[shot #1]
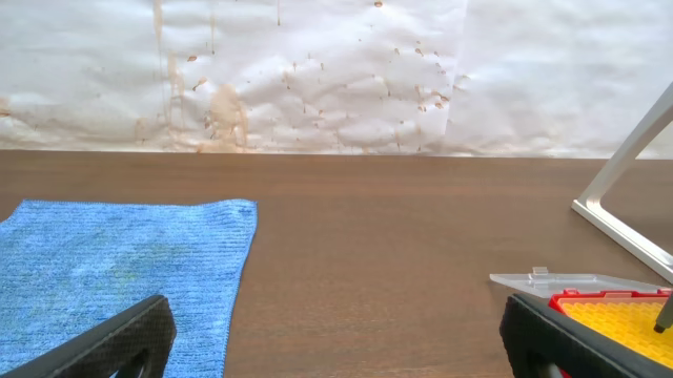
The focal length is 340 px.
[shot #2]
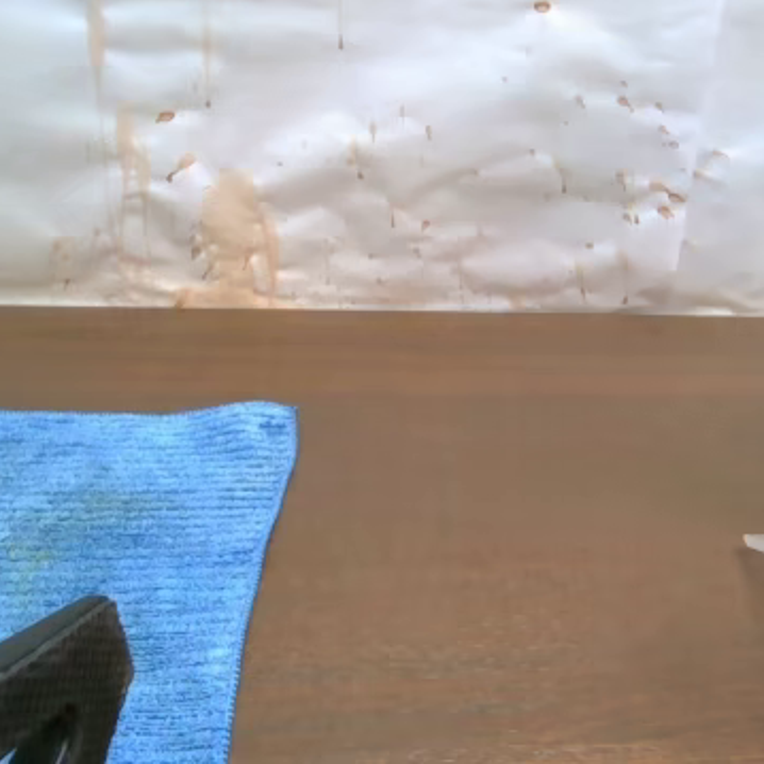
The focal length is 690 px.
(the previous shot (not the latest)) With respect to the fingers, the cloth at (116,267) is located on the left.
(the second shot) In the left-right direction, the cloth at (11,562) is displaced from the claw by 8.6in to the left.
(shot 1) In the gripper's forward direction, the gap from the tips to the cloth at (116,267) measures 7.2in.
